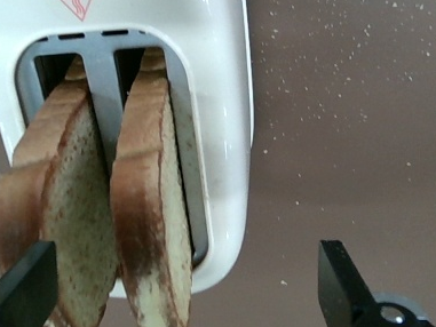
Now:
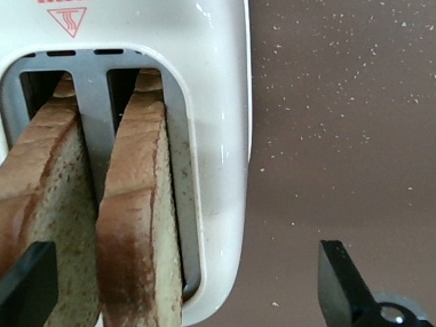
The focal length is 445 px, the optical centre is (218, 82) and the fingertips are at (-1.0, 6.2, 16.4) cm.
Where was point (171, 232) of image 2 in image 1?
[179, 200]
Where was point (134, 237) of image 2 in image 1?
[144, 191]
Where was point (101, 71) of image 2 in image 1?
[108, 51]
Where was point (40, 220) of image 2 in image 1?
[59, 185]
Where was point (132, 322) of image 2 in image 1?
[145, 268]
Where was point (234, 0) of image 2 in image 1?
out of view
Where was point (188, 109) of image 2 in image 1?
[190, 83]
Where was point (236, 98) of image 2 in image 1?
[235, 74]
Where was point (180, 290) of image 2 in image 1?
[189, 256]
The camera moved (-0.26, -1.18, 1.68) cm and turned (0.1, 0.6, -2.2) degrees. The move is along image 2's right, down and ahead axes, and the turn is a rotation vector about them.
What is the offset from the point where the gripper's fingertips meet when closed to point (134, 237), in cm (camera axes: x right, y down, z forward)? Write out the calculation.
Same point in image 1: (144, 191)
Lens distortion: small
With the camera's turn undone = (144, 191) rotated by (-0.1, -0.6, 2.2) degrees = (135, 189)
Disparity in y = 189 - 237 = -48 px
Pixels from centre = 189 - 82 = 107 px
Depth = (focal length * move down - pixels from centre * move ahead) / disparity = (445 * (-1.18) - 107 * 1.68) / (-48) = (-525.1 - 179.76) / (-48) = -704.86 / (-48) = 14.7 cm
Right of the camera = (x - centre x) * depth / focal length = (134 - 218) * 14.7 / 445 = -2.8 cm
Down from the camera = (y - centre y) * depth / focal length = (237 - 82) * 14.7 / 445 = 5.1 cm
From the fingertips = (right, down, depth) - fingertips = (-2.8, 5.1, 14.7) - (-1.0, 6.2, 16.4) = (-1.8, -1.1, -1.7) cm
Would the fingertips close on that exact spot? maybe
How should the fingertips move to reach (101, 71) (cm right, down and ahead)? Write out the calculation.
Same point in image 1: (108, 51)
Lens distortion: small
With the camera's turn undone = (108, 51) rotated by (-0.1, -0.6, 2.2) degrees = (104, 47)
Disparity in y = 47 - 71 = -24 px
Pixels from centre = 47 - 82 = -35 px
Depth = (focal length * move down - pixels from centre * move ahead) / disparity = (445 * (-1.18) - (-35) * 1.68) / (-24) = (-525.1 - (-58.8)) / (-24) = -466.3 / (-24) = 19.4 cm
Right of the camera = (x - centre x) * depth / focal length = (101 - 218) * 19.4 / 445 = -5.1 cm
Down from the camera = (y - centre y) * depth / focal length = (71 - 82) * 19.4 / 445 = -0.5 cm
From the fingertips = (right, down, depth) - fingertips = (-5.1, -0.5, 19.4) - (-1.0, 6.2, 16.4) = (-4.1, -6.7, 3.0) cm
Would the fingertips close on that exact spot? no
